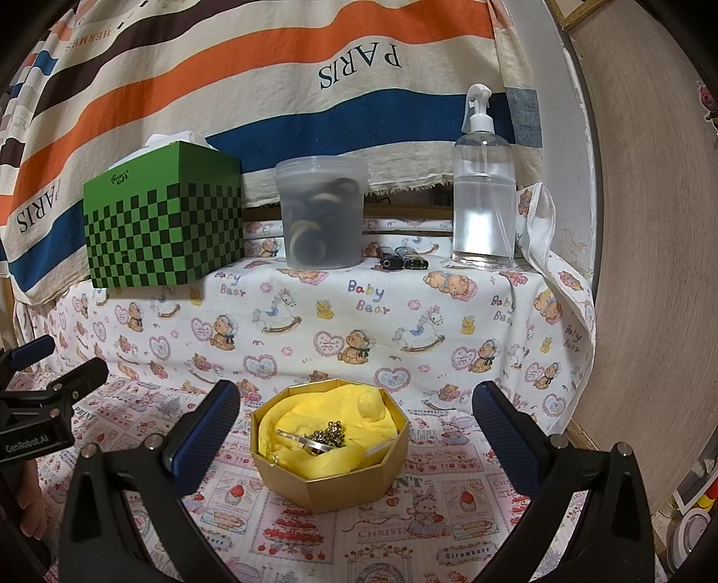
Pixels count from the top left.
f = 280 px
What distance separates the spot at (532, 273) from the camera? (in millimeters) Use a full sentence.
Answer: In this image, the depth of the spot at (532, 273) is roughly 231 mm.
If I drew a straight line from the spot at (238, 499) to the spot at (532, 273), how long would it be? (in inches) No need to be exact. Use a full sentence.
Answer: As the crow flies, the spot at (238, 499) to the spot at (532, 273) is 13 in.
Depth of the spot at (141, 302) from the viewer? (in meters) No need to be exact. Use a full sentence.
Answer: Looking through the camera, the spot at (141, 302) is about 0.24 m away.
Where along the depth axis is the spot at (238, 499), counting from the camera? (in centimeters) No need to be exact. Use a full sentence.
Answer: The estimated depth of the spot at (238, 499) from the camera is 15 cm.
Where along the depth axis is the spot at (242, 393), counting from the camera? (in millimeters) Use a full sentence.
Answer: From the viewpoint of this photo, the spot at (242, 393) is 276 mm away.
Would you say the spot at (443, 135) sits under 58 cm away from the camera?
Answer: Yes.
